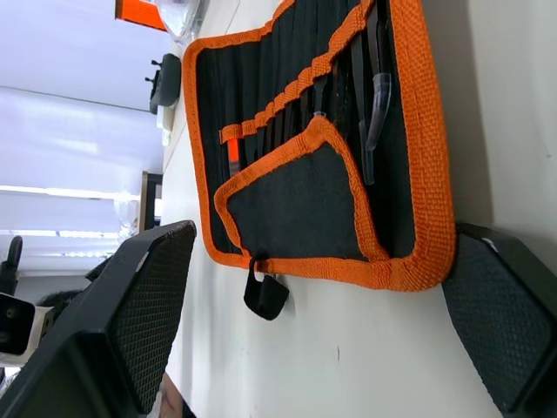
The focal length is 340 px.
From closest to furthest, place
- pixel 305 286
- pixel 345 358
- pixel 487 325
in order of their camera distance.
pixel 487 325 → pixel 345 358 → pixel 305 286

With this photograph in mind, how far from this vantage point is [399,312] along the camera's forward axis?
10.3cm

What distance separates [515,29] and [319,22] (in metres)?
0.076

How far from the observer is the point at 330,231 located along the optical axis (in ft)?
0.409

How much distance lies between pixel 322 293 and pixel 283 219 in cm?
3.8

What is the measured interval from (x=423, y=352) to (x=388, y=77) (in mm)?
77

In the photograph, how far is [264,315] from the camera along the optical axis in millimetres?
165

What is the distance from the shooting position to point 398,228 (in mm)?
92

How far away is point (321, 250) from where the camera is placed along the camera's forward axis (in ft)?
0.431

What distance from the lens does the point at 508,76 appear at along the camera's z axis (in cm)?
8.4

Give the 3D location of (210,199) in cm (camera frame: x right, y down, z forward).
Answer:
(-4.8, -0.4, 23.7)

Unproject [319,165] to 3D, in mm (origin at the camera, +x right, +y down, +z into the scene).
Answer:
(15, -15, 128)

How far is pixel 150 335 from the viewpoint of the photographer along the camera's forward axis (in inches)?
2.67

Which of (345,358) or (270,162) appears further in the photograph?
(270,162)

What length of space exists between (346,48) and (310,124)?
30 mm

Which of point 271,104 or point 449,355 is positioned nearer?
point 449,355

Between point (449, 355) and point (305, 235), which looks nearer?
point (449, 355)

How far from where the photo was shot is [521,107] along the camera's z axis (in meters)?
0.081

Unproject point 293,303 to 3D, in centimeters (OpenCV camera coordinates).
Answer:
(0.7, 4.8, 16.8)

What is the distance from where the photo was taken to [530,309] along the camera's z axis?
60 millimetres

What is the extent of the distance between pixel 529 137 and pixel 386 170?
34 millimetres

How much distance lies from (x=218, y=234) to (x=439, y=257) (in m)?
0.172

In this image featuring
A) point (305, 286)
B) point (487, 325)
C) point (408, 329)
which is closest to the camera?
point (487, 325)
